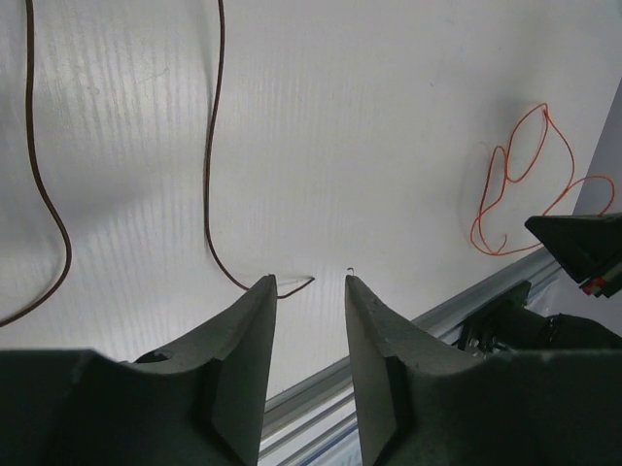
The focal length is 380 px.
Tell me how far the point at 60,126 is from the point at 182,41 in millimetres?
59

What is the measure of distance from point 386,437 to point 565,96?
1.680ft

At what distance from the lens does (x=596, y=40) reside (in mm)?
449

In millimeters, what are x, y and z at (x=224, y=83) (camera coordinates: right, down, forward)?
(-41, -72, 175)

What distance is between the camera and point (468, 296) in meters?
0.480

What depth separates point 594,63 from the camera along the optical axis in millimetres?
474

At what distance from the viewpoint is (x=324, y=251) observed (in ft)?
0.858

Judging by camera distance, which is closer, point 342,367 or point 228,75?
point 228,75

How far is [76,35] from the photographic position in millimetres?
134

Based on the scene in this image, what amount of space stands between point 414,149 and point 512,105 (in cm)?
15.6

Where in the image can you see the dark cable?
[206, 194]

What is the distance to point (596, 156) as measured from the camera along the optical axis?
686mm

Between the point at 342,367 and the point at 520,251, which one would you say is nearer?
the point at 342,367

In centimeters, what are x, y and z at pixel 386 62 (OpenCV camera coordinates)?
(4.6, -11.1, 23.8)

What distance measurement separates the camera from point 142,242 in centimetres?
17.6

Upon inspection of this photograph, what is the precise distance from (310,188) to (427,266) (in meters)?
0.185

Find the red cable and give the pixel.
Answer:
(514,175)

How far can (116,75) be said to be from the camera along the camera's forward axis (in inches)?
5.75

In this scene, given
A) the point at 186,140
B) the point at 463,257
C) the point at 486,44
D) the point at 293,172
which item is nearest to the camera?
the point at 186,140
